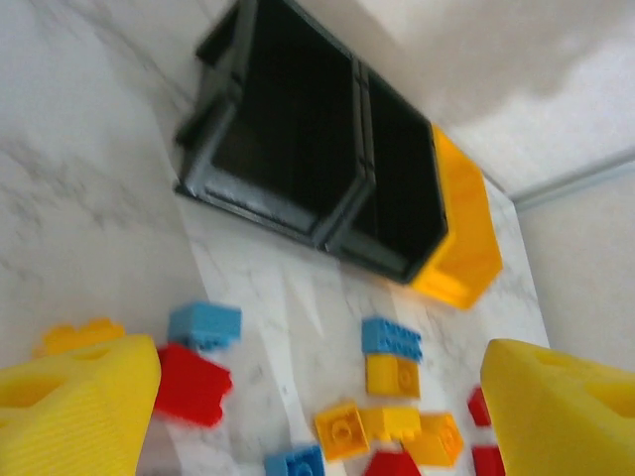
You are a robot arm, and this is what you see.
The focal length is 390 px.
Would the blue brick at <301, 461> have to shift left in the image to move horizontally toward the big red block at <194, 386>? yes
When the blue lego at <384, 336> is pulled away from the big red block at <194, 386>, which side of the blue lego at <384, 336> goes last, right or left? left
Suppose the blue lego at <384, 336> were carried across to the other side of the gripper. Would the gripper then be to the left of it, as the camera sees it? no
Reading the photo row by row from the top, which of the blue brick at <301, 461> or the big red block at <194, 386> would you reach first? the big red block
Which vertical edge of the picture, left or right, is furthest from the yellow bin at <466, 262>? left
